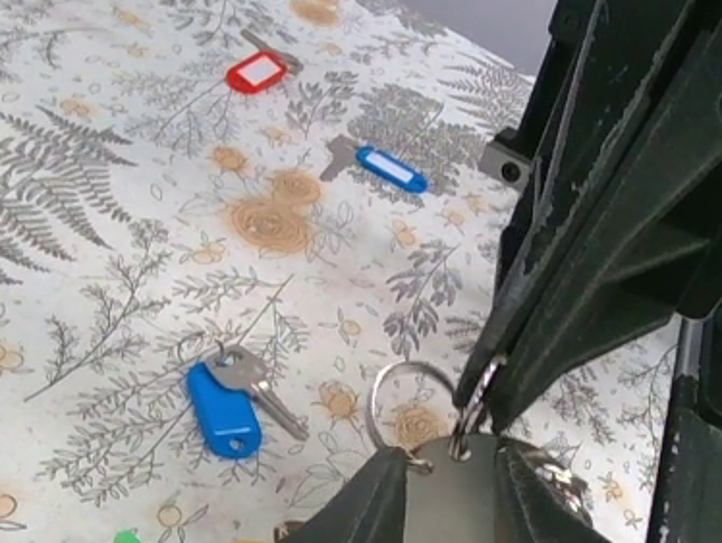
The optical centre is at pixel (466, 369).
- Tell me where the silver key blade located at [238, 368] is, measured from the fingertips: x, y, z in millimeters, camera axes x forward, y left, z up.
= (162, 90, 18)
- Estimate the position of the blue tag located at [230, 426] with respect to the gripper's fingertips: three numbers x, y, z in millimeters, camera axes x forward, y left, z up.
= (141, 86, -4)
